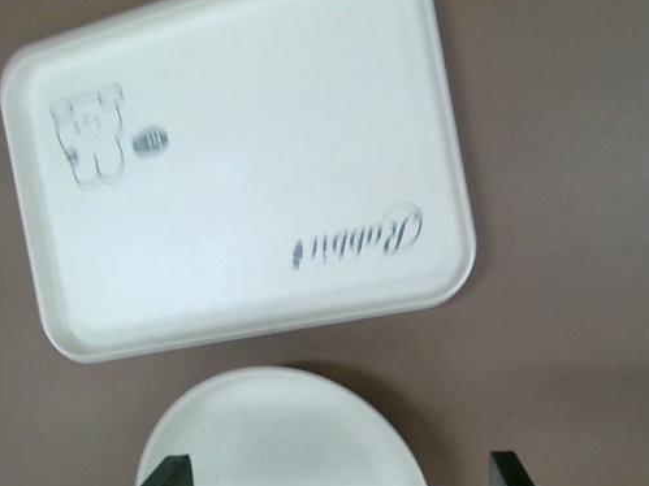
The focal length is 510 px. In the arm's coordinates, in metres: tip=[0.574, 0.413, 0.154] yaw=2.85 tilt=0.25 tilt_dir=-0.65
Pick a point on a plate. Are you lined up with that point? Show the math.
Plate: at (288, 485)
Going straight down, the gripper lands at: (412, 366)
Gap right in the image ≈ -0.083 m
Gap up in the image ≈ -0.081 m
Image right, in the arm's axes = (cos(yaw), sin(yaw)) = (cos(2.85), sin(2.85)) = (-0.958, 0.287)
Image up, in the arm's axes = (-sin(yaw), cos(yaw)) = (-0.287, -0.958)
Move = gap right × image right + gap up × image up = -0.083 × (-0.958, 0.287) + (-0.081) × (-0.287, -0.958) = (0.103, 0.054) m
New position = tip + move = (0.574, 0.413) + (0.103, 0.054) = (0.677, 0.467) m
Length of the move = √(0.103² + 0.054²) = 0.116 m
Lined up (within 0.02 m)? 0.116 ≥ 0.02, so no
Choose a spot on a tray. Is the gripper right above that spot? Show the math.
Tray: at (242, 160)
Going straight down, the gripper lands at: (412, 366)
Gap right in the image ≈ -0.109 m
Gap up in the image ≈ 0.132 m
Image right, in the arm's axes = (cos(yaw), sin(yaw)) = (cos(2.85), sin(2.85)) = (-0.958, 0.287)
Image up, in the arm's axes = (-sin(yaw), cos(yaw)) = (-0.287, -0.958)
Move = gap right × image right + gap up × image up = -0.109 × (-0.958, 0.287) + 0.132 × (-0.287, -0.958) = (0.067, -0.158) m
New position = tip + move = (0.574, 0.413) + (0.067, -0.158) = (0.641, 0.255) m
Length of the move = √(0.067² + (-0.158)²) = 0.172 m
Lined up (within 0.02 m)? 0.172 ≥ 0.02, so no
